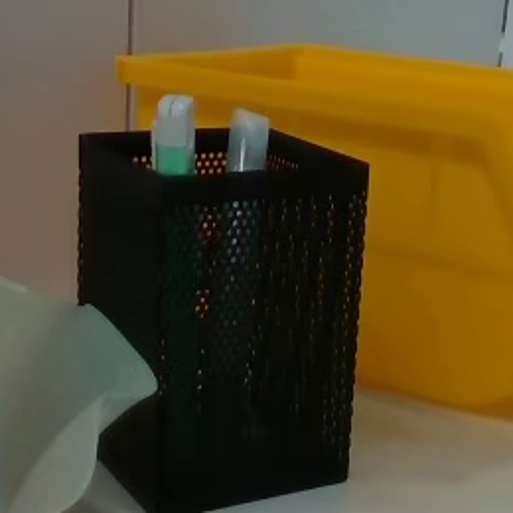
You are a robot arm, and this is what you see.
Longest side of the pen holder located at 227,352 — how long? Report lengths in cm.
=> 13.2cm
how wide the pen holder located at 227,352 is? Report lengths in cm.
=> 7.9cm
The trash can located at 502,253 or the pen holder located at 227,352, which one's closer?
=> the pen holder
